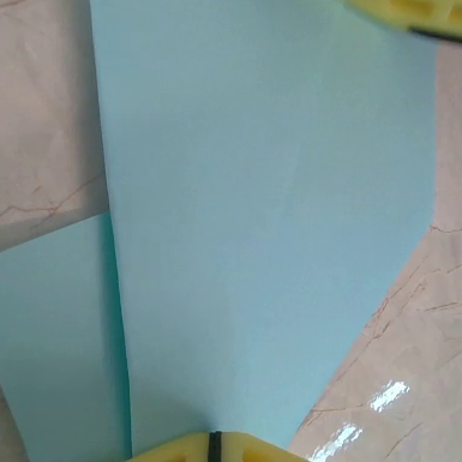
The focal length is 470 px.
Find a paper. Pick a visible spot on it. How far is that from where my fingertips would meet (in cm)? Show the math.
Where the fingertips would meet: pixel (214, 460), depth: about 9.3 cm
Paper: pixel (42, 299), depth: about 7.3 cm
Ahead = object depth - fingertip depth = 7.3 - 9.3 = -2.0 cm
Right of the fingertips: about -2.7 cm
Down from the fingertips: about -3.3 cm
Straight-line distance = sqrt(ahead^2 + right^2 + down^2) = sqrt((-2.0)^2 + (-2.7)^2 + (-3.3)^2) = 4.7 cm
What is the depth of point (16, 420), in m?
0.073
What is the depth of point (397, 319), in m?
0.129
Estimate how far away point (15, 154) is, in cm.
7.1
